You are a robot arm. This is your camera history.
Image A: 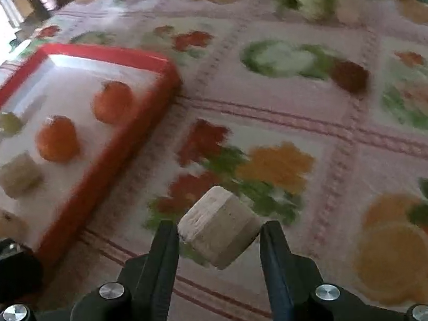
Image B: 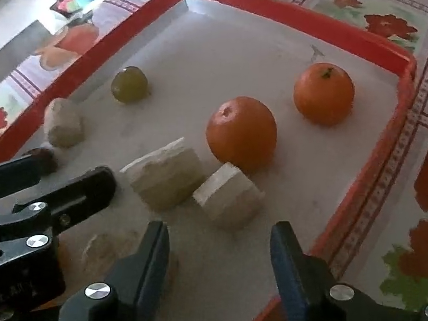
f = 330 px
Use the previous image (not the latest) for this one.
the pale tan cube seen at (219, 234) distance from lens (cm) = 11
